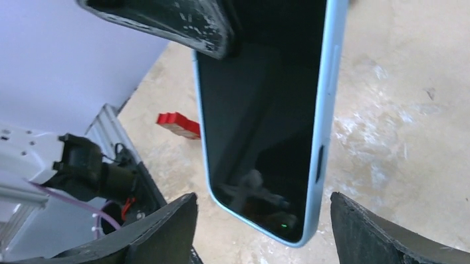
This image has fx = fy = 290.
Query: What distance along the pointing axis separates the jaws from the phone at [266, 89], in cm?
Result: 2.7
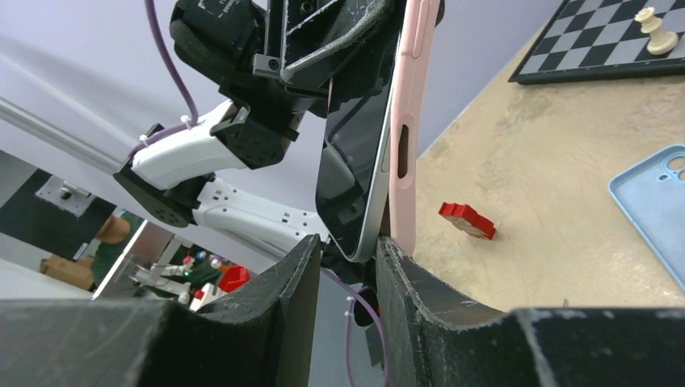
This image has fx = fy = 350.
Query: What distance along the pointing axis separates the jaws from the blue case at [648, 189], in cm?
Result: 15.9
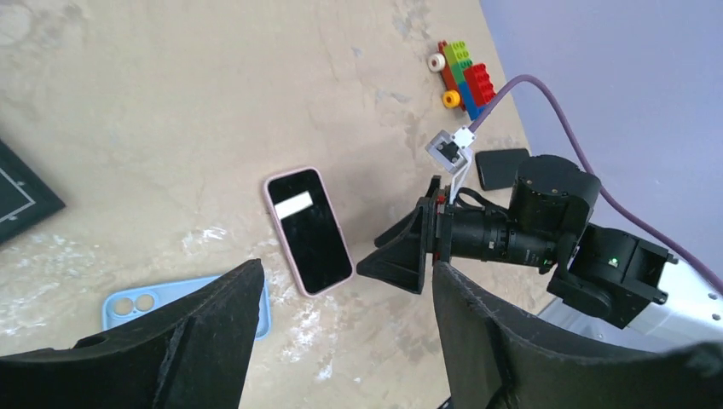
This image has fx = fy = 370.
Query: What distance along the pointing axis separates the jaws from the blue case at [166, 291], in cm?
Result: 9.9
